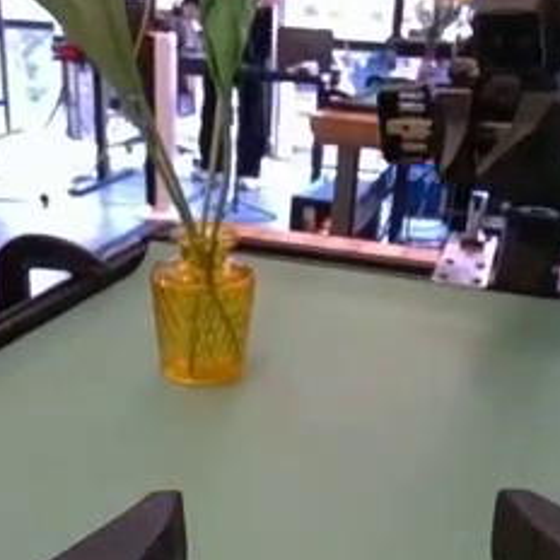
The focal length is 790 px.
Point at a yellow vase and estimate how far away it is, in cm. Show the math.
Position in the image: (203, 281)
Opposite edges: (198, 245), (214, 384)
Apparent size = √((214 − 198)² + (384 − 245)²) = 140 px
Actual size ≈ 9.4 cm
Depth = focal length × actual size / apparent size = 790 × 9.4 / 140 = 53.0 cm
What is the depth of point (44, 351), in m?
0.57
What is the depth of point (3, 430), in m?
0.47
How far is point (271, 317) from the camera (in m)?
0.66
